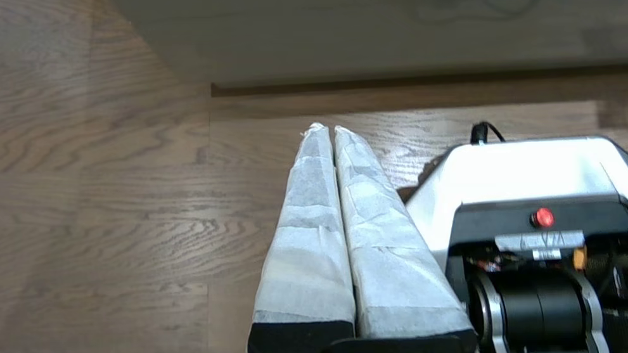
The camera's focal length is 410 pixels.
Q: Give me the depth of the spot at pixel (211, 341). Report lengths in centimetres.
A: 85.5 cm or so.
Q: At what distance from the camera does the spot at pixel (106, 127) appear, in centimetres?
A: About 94.0 cm from the camera.
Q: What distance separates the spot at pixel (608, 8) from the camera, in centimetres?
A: Somewhere near 64.6 cm.
